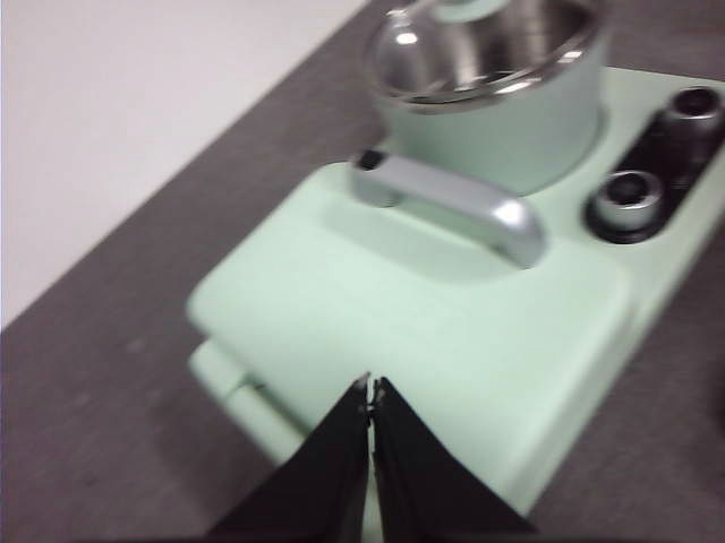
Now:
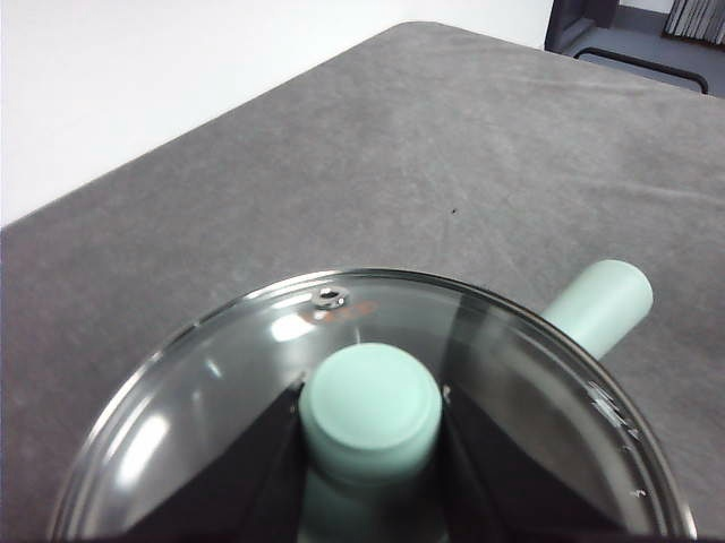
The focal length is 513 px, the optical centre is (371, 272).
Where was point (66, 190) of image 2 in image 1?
[292, 63]
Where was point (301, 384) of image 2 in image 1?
moved
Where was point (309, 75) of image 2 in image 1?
out of view
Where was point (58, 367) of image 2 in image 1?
[320, 137]
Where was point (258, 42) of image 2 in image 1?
out of view
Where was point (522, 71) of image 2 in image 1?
out of view
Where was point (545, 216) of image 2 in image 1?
out of view
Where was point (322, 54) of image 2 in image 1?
out of view
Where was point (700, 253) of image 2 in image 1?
out of view
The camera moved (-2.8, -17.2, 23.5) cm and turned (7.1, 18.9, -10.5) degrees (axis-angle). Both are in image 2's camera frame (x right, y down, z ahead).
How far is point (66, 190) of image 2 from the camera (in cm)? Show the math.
In image 1: (292, 63)
Lens distortion: small
Without the rotation = (292, 63) rotated by (-7.1, -18.9, 10.5) degrees = (150, 90)
Shift in y = 90 - 190 = -100 px
Pixels from centre = 90 - 272 = -182 px
Depth = (focal length * move down - pixels from centre * move ahead) / shift = (513 * (-17.2) - (-182) * 23.5) / (-100) = (-8823.6 - (-4277)) / (-100) = -4546.6 / (-100) = 45.5 cm
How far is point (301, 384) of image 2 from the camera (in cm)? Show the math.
In image 1: it moved, so can't triangulate
Estimated depth: about 11.7 cm
